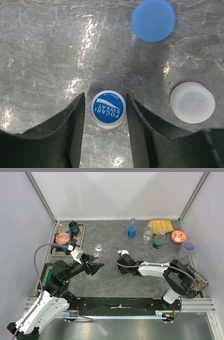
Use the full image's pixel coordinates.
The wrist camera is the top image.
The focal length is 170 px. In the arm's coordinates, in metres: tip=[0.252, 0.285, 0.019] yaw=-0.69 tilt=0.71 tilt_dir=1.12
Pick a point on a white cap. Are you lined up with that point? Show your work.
White cap: at (192, 102)
Spot straight below the gripper: (106, 98)
Offset right in the picture ~ 0.070 m
Offset up in the picture ~ 0.001 m
Picture right, in the arm's axes = (cos(yaw), sin(yaw)) = (cos(-0.69), sin(-0.69)) = (0.771, -0.637)
Picture up, in the arm's axes = (-sin(yaw), cos(yaw)) = (0.637, 0.771)
Move = offset right * picture right + offset up * picture up = 0.070 * (0.771, -0.637) + 0.001 * (0.637, 0.771) = (0.055, -0.044) m
Goal = tip + move = (0.252, 0.285) + (0.055, -0.044) = (0.307, 0.241) m
Length of the move = sqrt(0.055**2 + (-0.044)**2) = 0.070 m
Lined up (within 0.02 m)? 0.070 >= 0.02, so no
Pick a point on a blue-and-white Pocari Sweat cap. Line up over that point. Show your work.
Blue-and-white Pocari Sweat cap: at (108, 109)
Spot straight below the gripper: (106, 98)
Offset right in the picture ~ 0.005 m
Offset up in the picture ~ -0.005 m
Picture right, in the arm's axes = (cos(yaw), sin(yaw)) = (cos(-0.69), sin(-0.69)) = (0.771, -0.637)
Picture up, in the arm's axes = (-sin(yaw), cos(yaw)) = (0.637, 0.771)
Move = offset right * picture right + offset up * picture up = 0.005 * (0.771, -0.637) + (-0.005) * (0.637, 0.771) = (0.001, -0.007) m
Goal = tip + move = (0.252, 0.285) + (0.001, -0.007) = (0.253, 0.278) m
Length of the move = sqrt(0.001**2 + (-0.007)**2) = 0.007 m
Lined up to begin with (within 0.02 m)? 0.007 < 0.02, so yes
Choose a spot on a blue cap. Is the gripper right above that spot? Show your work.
Blue cap: at (153, 20)
Spot straight below the gripper: (106, 98)
Offset right in the picture ~ 0.037 m
Offset up in the picture ~ 0.065 m
Picture right, in the arm's axes = (cos(yaw), sin(yaw)) = (cos(-0.69), sin(-0.69)) = (0.771, -0.637)
Picture up, in the arm's axes = (-sin(yaw), cos(yaw)) = (0.637, 0.771)
Move = offset right * picture right + offset up * picture up = 0.037 * (0.771, -0.637) + 0.065 * (0.637, 0.771) = (0.070, 0.027) m
Goal = tip + move = (0.252, 0.285) + (0.070, 0.027) = (0.322, 0.312) m
Length of the move = sqrt(0.070**2 + 0.027**2) = 0.075 m
Lined up (within 0.02 m)? 0.075 >= 0.02, so no
